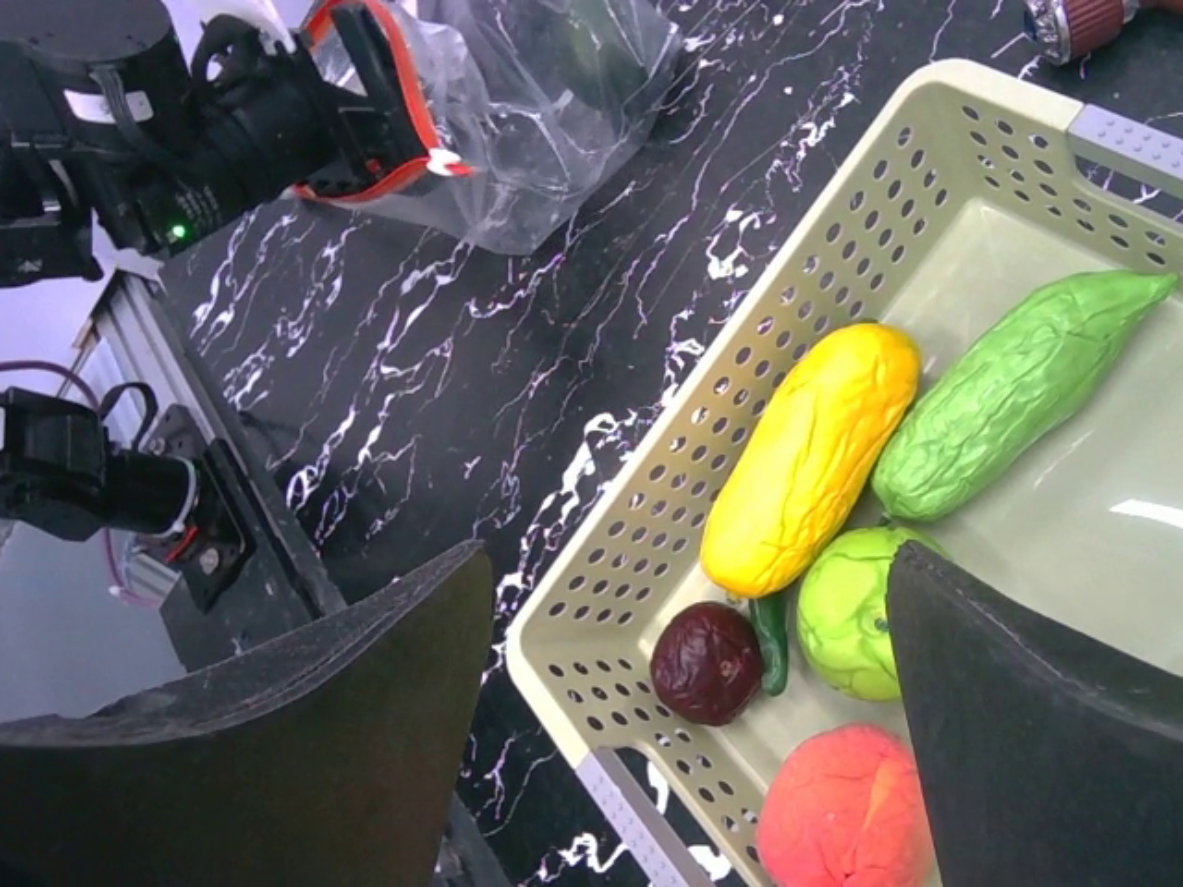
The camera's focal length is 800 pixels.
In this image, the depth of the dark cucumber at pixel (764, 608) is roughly thirty-three centimetres.
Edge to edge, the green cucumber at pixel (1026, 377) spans four centimetres.
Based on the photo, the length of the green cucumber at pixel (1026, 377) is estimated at twelve centimetres.
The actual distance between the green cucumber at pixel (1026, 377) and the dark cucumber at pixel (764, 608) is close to fourteen centimetres.
